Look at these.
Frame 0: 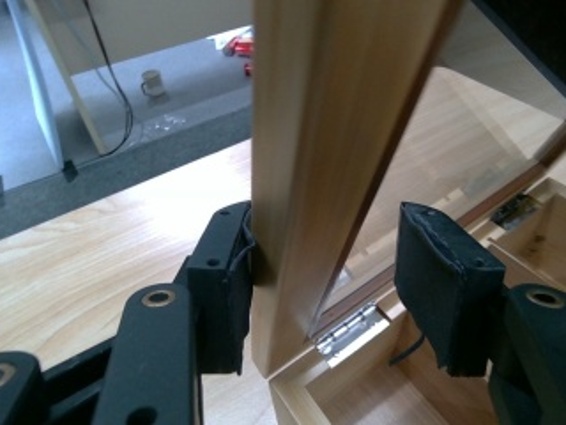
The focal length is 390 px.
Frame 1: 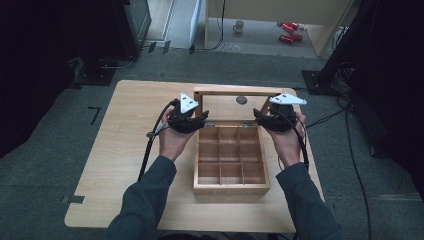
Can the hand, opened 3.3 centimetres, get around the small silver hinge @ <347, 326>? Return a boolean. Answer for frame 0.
true
